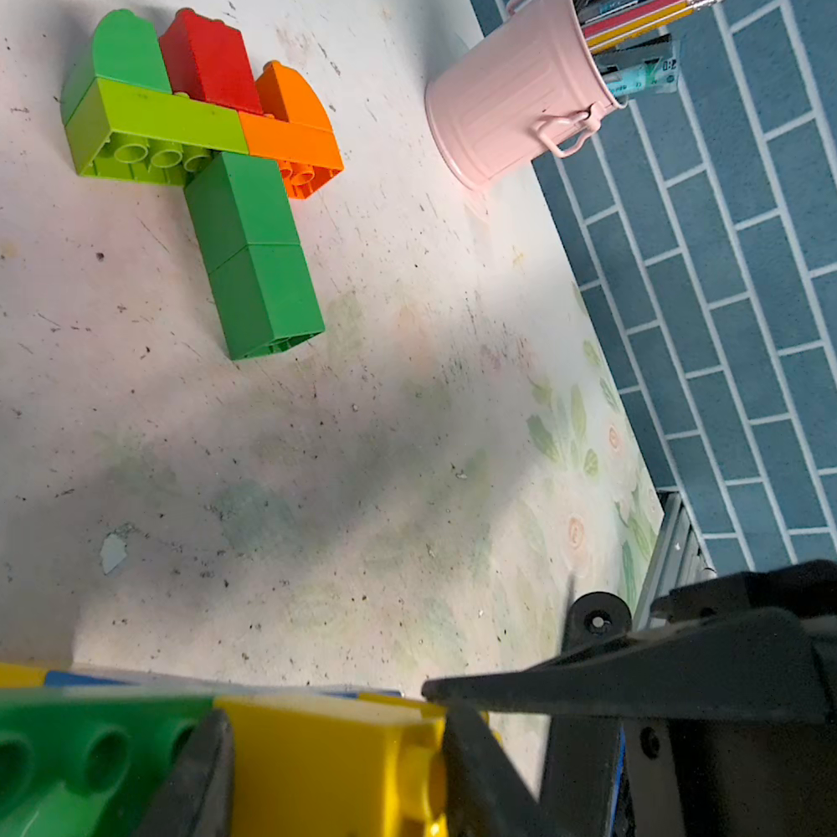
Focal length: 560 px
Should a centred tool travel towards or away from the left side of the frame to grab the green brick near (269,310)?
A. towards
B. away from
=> A
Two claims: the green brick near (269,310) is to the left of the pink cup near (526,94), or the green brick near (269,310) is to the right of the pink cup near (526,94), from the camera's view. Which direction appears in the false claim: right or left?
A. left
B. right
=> B
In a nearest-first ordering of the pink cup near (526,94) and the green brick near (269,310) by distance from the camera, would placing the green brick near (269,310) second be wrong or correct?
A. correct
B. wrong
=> B
